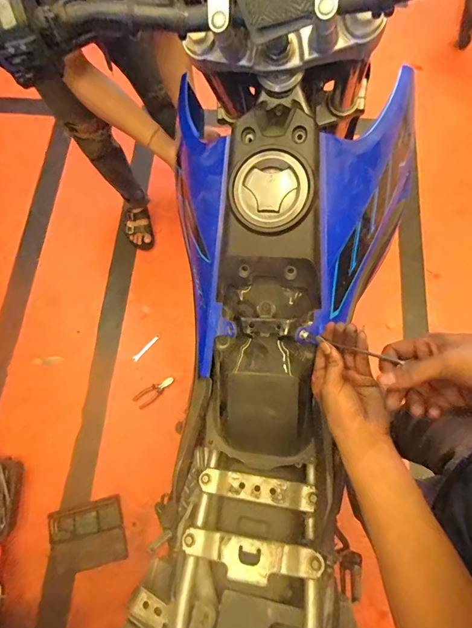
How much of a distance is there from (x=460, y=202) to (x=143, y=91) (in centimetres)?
140.7

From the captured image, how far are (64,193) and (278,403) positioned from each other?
1.51 metres

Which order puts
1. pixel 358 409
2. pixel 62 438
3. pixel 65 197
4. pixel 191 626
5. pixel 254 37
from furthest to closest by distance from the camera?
pixel 65 197
pixel 62 438
pixel 191 626
pixel 358 409
pixel 254 37

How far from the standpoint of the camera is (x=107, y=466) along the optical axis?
1.25 meters

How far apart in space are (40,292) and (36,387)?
433 millimetres

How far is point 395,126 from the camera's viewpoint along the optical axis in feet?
1.70

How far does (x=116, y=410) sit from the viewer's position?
50.78 inches

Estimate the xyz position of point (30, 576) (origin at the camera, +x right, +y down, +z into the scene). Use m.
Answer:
(-0.692, 0.885, 1.156)

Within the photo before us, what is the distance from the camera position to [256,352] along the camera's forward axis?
1.563 ft

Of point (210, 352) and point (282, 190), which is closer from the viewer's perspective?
point (282, 190)

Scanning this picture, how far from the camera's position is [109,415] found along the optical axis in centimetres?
128.7

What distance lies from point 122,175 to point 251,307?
1.12 m

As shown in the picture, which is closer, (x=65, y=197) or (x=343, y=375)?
(x=343, y=375)

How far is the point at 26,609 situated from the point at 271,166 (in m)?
1.52

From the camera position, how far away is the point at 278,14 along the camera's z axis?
0.29 meters

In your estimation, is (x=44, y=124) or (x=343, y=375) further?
(x=44, y=124)

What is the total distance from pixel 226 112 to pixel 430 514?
64.9 centimetres

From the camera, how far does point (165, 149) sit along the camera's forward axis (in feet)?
2.56

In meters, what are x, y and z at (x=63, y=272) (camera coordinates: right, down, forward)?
(-0.791, -0.193, 1.577)

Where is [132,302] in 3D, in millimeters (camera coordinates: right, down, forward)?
(-430, -46, 1428)

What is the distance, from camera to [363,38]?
1.241 feet

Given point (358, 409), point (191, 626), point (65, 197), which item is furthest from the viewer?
point (65, 197)

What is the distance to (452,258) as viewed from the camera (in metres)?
1.55
